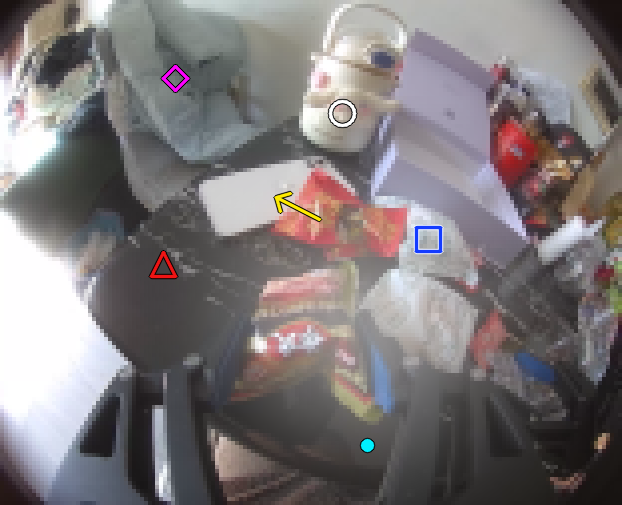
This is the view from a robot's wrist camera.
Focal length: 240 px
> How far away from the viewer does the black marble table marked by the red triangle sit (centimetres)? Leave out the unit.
15.8
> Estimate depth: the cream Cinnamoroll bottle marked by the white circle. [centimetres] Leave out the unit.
21.9
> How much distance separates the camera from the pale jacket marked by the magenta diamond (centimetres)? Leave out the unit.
46.4
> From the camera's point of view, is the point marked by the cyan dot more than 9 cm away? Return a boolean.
true
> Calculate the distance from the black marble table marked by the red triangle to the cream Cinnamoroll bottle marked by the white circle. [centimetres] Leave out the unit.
22.1
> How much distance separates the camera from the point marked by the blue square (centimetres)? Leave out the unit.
15.9
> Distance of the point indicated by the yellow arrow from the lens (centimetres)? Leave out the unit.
20.9
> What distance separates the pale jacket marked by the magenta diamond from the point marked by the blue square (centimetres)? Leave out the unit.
71.7
